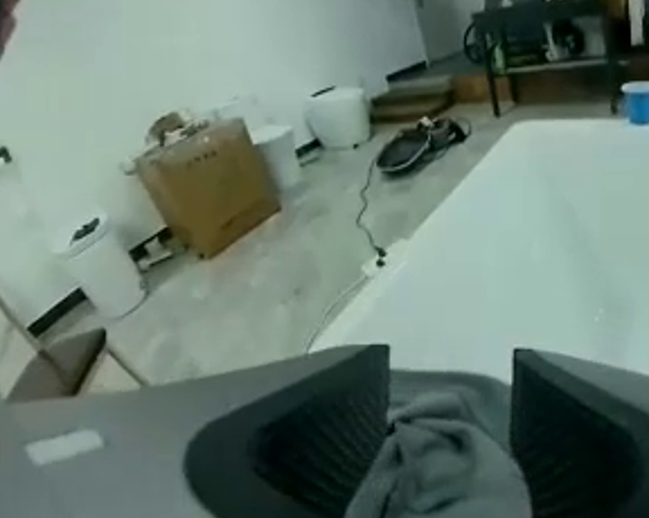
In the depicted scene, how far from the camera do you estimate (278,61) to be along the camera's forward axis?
2.757 m

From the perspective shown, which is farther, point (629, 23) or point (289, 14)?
point (289, 14)

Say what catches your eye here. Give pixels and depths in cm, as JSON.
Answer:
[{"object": "blue cup", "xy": [638, 97], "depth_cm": 39.5}]

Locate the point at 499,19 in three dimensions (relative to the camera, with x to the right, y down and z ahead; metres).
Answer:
(1.112, -1.660, 1.745)

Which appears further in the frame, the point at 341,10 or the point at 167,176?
the point at 341,10

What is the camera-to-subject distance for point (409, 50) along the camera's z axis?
3.615 m

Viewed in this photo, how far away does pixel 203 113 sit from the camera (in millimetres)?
2529

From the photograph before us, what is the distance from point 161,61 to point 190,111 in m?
0.416

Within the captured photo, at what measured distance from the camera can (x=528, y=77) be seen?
2.144m

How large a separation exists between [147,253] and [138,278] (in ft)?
1.617

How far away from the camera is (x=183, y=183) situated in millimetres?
1887

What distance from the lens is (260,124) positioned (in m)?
2.649

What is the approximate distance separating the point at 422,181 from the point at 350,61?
207.4 centimetres

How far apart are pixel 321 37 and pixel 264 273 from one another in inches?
97.23

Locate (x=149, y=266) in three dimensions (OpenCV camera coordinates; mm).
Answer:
(-1151, 80, 2331)

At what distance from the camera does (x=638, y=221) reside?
0.450m

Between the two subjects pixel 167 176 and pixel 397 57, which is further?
pixel 397 57

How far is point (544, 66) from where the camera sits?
1851 mm
